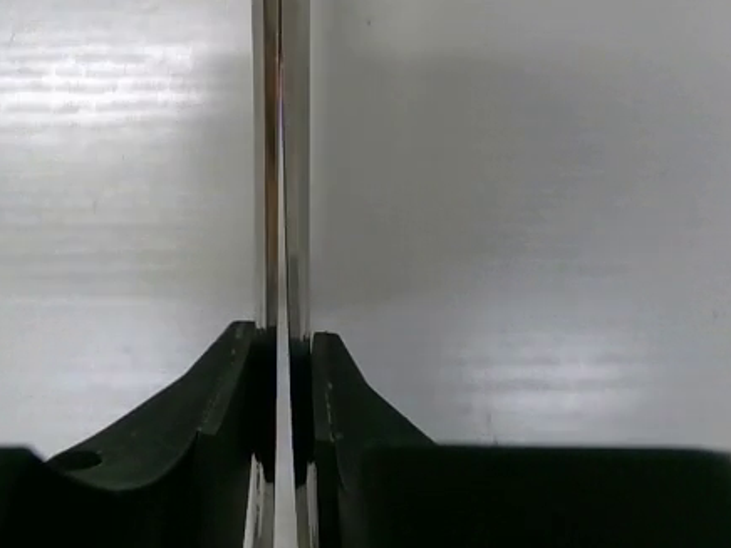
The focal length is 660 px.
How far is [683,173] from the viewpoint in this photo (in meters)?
0.155

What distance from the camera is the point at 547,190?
0.505 feet

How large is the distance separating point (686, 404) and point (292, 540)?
112mm

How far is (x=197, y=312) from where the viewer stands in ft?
0.518

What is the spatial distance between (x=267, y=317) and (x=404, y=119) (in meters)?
0.057

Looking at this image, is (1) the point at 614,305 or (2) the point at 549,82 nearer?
(2) the point at 549,82

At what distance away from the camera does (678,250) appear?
0.163 m

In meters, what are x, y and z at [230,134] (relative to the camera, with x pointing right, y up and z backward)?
(-0.030, 0.031, -0.142)

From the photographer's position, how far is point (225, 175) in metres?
0.146

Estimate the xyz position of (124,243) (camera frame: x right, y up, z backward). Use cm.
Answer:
(-5.6, 0.7, -15.0)

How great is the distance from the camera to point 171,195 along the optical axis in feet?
0.480

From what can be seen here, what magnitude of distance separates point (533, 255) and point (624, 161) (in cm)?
2.9

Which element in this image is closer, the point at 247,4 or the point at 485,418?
the point at 247,4

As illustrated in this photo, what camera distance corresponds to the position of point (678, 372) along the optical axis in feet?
0.577

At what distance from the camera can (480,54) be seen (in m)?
0.141

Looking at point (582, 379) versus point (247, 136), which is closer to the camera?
point (247, 136)

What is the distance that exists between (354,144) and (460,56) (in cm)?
2.9

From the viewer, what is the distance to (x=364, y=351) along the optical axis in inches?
6.52

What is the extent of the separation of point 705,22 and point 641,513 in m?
0.140

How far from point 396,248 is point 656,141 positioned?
6.2 centimetres

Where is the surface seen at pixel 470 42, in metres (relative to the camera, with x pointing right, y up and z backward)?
(0.022, 0.049, -0.140)
